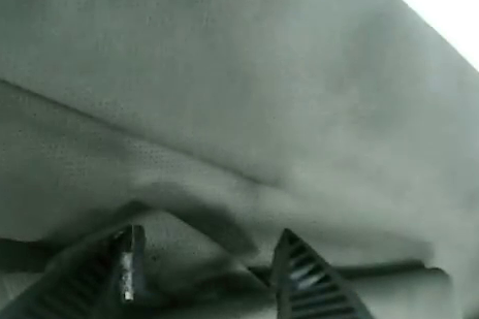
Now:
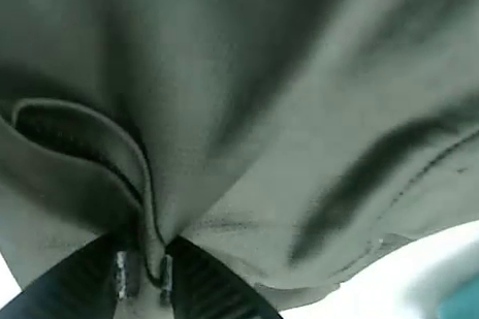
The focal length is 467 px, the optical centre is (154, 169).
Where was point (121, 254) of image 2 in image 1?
on the gripper
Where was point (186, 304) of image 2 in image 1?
on the gripper
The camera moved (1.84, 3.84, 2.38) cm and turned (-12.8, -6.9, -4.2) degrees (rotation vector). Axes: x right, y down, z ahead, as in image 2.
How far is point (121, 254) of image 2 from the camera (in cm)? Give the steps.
Match in image 1: it moves with the camera, so can't triangulate
Estimated depth ≈ 12.5 cm
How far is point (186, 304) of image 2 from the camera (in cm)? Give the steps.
Match in image 1: it moves with the camera, so can't triangulate
Estimated depth ≈ 10.3 cm
